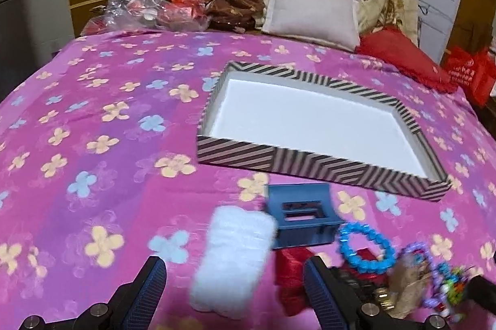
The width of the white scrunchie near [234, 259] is 4.4 centimetres.
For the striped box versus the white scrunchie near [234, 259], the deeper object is the striped box.
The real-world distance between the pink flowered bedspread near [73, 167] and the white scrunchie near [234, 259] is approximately 23.4 centimetres.
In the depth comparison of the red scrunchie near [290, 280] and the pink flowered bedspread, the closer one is the red scrunchie.
